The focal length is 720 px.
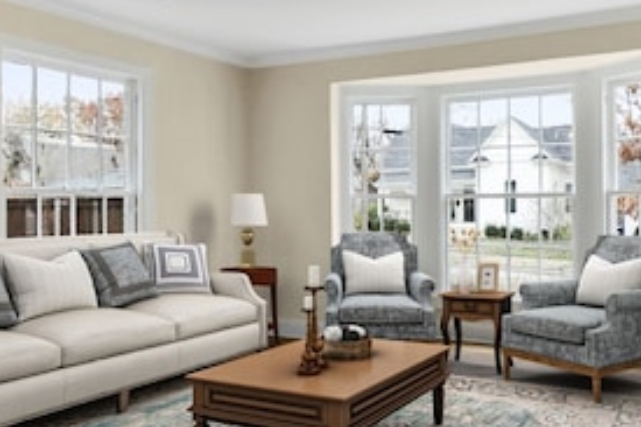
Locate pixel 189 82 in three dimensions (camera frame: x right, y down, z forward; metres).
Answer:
(-1.07, -1.08, 5.97)

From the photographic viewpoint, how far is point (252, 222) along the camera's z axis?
19.6 feet

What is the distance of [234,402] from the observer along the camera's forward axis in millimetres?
3117

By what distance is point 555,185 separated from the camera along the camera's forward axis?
5.72m

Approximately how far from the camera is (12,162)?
471cm

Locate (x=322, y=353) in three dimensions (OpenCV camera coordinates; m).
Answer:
(0.02, 0.68, 3.50)

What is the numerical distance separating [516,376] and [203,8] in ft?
10.7

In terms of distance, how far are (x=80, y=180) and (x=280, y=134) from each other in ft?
6.37

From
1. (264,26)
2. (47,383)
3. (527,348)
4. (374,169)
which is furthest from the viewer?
(374,169)

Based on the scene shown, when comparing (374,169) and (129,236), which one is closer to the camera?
(129,236)

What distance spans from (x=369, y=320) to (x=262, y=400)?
2185 millimetres

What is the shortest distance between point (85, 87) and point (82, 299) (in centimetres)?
169

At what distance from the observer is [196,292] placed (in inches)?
200

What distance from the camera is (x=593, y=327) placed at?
4.20m

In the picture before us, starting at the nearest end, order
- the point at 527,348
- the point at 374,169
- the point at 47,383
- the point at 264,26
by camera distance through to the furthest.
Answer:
the point at 47,383 < the point at 527,348 < the point at 264,26 < the point at 374,169

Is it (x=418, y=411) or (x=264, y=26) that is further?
(x=264, y=26)

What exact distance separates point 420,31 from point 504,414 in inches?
119

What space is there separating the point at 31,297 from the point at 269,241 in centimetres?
276

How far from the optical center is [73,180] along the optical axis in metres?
5.12

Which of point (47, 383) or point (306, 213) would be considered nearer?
point (47, 383)

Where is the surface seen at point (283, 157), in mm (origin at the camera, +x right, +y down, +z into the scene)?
(-327, -505, 6472)

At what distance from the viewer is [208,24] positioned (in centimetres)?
538

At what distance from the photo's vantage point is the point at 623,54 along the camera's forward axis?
509 cm
